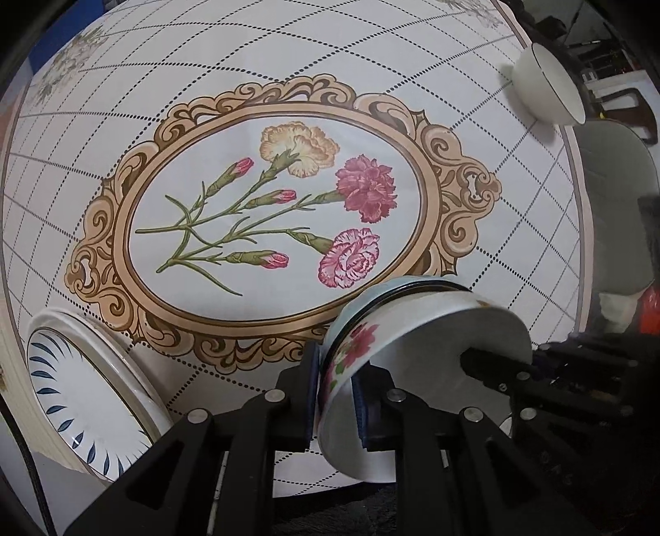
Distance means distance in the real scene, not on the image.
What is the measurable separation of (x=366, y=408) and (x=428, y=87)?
0.775 ft

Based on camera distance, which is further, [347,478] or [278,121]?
[347,478]

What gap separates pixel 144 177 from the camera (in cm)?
13.8

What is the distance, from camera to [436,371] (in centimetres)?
14.5

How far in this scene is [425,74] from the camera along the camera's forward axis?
157 mm

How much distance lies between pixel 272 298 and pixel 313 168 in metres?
0.092

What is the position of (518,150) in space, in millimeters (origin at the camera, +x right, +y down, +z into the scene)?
(195, -135, 183)

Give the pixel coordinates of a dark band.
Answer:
[387, 290]

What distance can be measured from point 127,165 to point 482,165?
0.965ft

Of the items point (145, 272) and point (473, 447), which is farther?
point (145, 272)

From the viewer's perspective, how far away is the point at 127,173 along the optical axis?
0.438 ft

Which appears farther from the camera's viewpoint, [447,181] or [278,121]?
[447,181]

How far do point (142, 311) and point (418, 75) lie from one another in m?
0.299

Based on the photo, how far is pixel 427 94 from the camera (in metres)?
0.161

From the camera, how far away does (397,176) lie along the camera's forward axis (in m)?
0.168

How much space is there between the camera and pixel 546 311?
0.223 metres

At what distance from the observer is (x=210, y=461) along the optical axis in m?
0.054

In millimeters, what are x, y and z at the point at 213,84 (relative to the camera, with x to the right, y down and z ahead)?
(-89, -148, 133)
